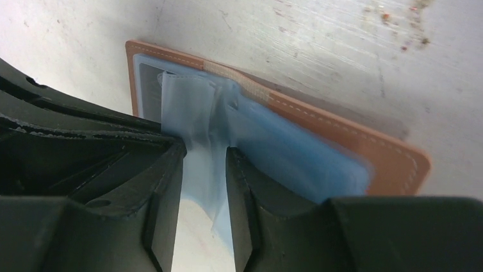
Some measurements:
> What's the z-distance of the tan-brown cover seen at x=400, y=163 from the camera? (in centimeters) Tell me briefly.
About 9.7 cm from the camera.
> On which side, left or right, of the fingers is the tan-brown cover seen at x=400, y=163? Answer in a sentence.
That's right.
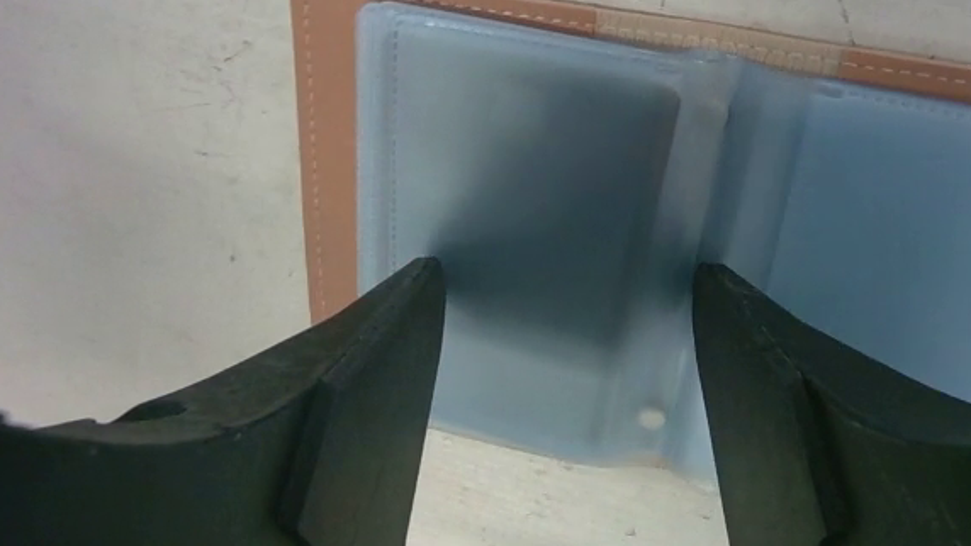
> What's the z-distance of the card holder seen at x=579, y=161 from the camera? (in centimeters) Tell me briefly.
About 13.9 cm from the camera.
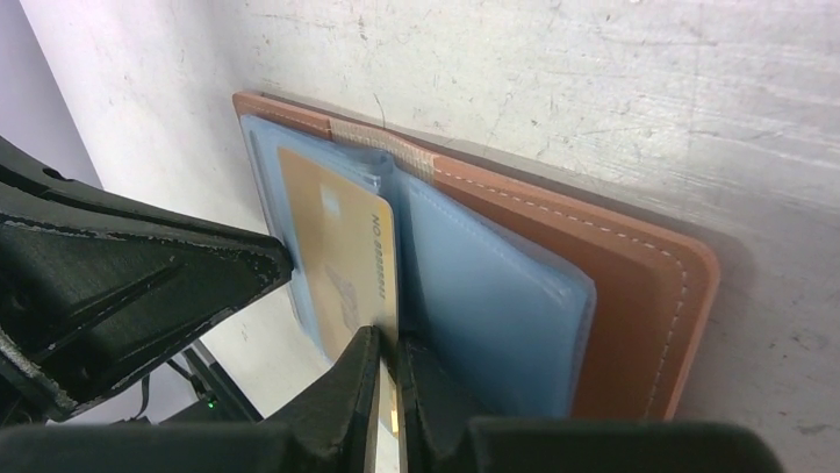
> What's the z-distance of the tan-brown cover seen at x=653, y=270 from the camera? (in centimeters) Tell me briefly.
About 8.1 cm from the camera.
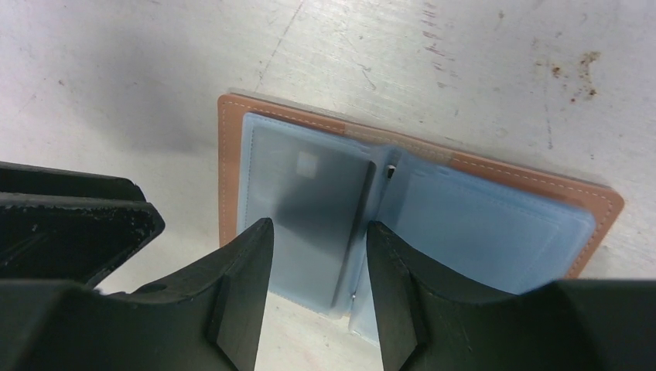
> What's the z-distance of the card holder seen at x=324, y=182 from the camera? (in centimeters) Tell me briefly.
About 14.2 cm from the camera.
